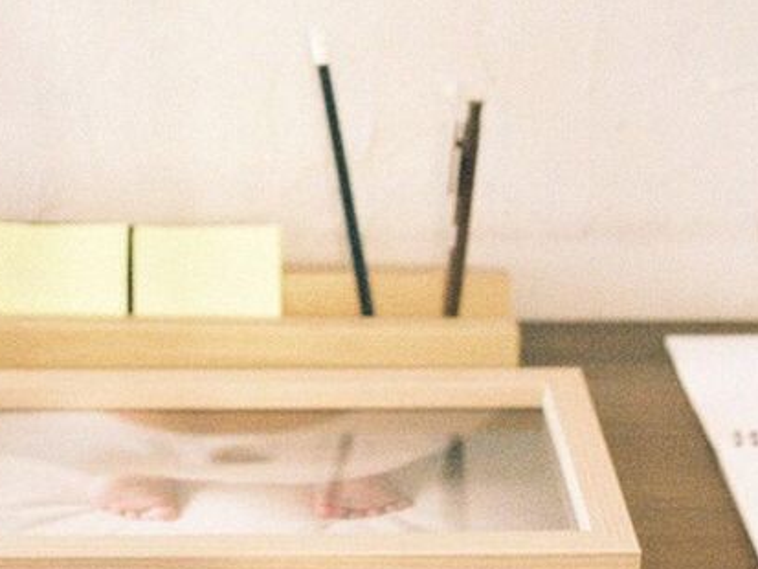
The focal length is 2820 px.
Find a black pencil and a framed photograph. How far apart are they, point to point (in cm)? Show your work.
Black pencil: pixel (344, 178), depth: about 142.1 cm
Framed photograph: pixel (243, 487), depth: about 130.8 cm
Offset in the image plane: about 14.7 cm
Depth offset = 142.1 - 130.8 = 11.3 cm
Total distance = sqrt(offset in the image plane^2 + depth offset^2) = sqrt(14.7^2 + 11.3^2) = 18.5 cm
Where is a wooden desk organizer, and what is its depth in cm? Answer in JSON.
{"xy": [261, 336], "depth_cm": 139.5}
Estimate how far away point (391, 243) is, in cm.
147.3
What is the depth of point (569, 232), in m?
1.471
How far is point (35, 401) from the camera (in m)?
1.362
